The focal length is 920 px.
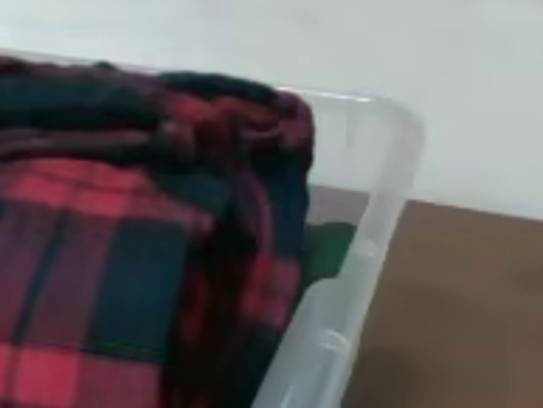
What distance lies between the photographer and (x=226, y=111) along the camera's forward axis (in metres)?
0.304

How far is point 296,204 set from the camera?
1.062 ft

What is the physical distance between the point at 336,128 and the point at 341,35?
227 millimetres

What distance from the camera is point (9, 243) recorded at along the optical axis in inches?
8.92

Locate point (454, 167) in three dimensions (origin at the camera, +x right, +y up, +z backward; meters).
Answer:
(0.123, 0.024, -0.610)

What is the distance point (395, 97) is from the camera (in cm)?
59.7

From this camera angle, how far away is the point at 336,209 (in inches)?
15.03

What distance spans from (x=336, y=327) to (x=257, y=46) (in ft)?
1.342

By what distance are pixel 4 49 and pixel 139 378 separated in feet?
1.671

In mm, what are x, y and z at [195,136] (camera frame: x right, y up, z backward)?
(-23, 21, -295)

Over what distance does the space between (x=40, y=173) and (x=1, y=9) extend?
435 millimetres

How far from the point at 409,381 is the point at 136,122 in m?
0.209

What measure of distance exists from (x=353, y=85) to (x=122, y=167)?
0.347m

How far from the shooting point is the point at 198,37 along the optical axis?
619 millimetres

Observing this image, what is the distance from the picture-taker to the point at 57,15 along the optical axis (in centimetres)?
64.5

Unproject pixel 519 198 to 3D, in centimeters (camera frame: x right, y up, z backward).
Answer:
(16.7, 0.3, -60.5)

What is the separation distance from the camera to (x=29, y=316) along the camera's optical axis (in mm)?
212

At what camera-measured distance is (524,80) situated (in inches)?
22.47
